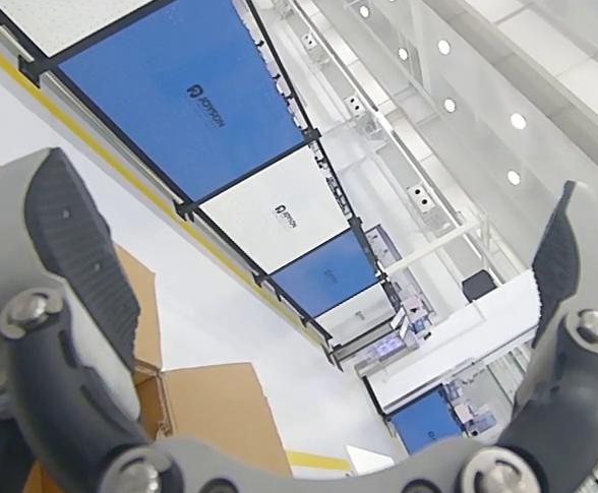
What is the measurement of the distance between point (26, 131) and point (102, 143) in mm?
655

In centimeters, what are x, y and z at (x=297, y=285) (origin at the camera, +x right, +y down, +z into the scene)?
(-0.5, 36.2, 484.6)

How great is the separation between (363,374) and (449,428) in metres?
1.272

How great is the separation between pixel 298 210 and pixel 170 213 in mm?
1103

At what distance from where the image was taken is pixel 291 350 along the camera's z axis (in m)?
4.558

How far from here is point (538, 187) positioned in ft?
23.360

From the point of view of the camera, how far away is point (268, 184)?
11.871 ft

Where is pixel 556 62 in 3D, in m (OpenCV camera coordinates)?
(3.193, -2.247, 5.565)

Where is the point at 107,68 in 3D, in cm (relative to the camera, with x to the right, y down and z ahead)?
(-99.8, -91.5, 242.5)

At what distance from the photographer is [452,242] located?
8013 mm

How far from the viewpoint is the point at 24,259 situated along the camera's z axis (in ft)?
0.295

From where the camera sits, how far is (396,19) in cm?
778.8

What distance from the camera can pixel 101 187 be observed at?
2.520 m

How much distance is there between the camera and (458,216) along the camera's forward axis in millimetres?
8045

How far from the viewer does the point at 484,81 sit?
6880 mm

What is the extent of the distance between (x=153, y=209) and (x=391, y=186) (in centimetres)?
562.2

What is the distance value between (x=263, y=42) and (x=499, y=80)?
5.125 meters
